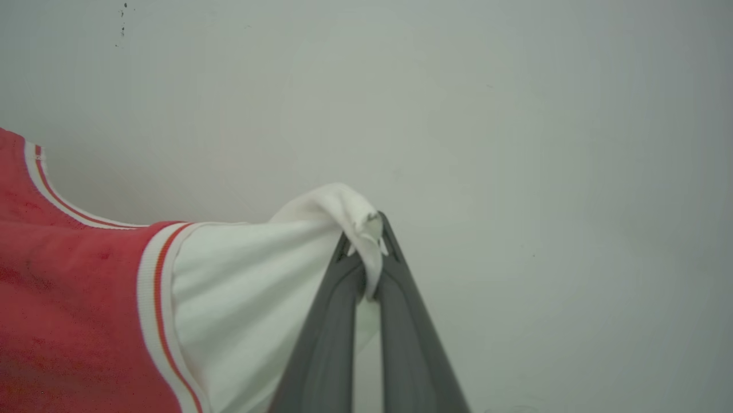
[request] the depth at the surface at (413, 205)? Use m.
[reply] I'd say 0.363 meters.
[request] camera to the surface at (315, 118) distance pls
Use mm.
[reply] Around 332 millimeters.
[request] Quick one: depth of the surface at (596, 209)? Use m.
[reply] The depth is 0.355 meters.
